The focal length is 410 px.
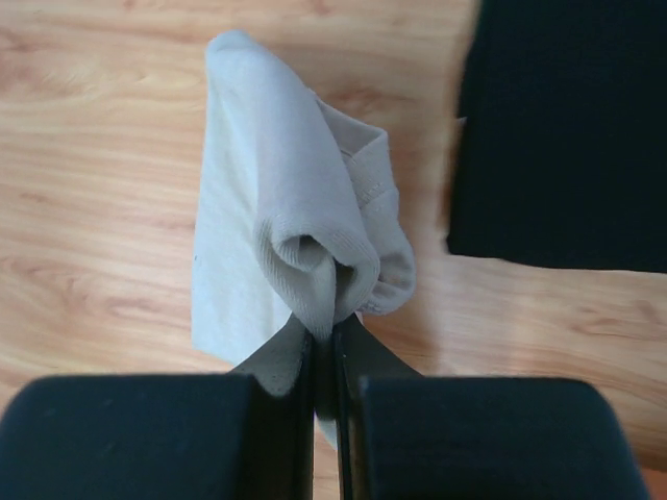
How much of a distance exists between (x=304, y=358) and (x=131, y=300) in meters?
0.306

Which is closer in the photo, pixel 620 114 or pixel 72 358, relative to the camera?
pixel 620 114

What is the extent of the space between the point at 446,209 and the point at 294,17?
17.5 cm

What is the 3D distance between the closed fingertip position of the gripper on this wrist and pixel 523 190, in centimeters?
16.4

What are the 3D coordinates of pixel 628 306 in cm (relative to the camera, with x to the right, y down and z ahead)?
(20.6, 4.0, 27.3)

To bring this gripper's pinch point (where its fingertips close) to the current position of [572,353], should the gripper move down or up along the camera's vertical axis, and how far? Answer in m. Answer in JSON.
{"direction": "down", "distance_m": 0.055}

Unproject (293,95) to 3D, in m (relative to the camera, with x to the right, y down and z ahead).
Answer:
(-0.013, -0.058, 0.152)

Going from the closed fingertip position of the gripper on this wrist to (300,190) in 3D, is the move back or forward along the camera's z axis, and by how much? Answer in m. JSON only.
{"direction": "back", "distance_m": 0.038}

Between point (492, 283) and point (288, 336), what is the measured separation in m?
0.227

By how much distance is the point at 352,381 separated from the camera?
71 millimetres

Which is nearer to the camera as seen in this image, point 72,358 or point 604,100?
point 604,100

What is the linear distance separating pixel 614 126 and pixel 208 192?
25.5 cm

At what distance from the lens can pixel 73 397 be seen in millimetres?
33

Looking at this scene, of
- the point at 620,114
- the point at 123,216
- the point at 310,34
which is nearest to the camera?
the point at 620,114

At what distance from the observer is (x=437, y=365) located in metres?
0.304

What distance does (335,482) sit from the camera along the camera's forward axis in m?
0.335

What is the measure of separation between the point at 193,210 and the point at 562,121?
0.868ft

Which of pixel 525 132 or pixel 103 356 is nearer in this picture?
pixel 525 132

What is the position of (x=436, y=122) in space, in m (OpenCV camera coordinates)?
(0.074, -0.087, 0.279)

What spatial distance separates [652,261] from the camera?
24.5 centimetres

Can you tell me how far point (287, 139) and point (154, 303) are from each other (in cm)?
26.2

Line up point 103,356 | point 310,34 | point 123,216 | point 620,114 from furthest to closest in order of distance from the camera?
point 103,356 > point 123,216 > point 310,34 > point 620,114

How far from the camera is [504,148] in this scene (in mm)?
245

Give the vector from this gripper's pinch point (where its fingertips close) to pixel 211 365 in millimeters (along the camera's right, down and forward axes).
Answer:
(-98, 78, 191)

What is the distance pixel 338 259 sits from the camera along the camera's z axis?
109mm

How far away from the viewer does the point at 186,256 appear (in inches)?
12.94

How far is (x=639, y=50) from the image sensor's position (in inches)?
8.86
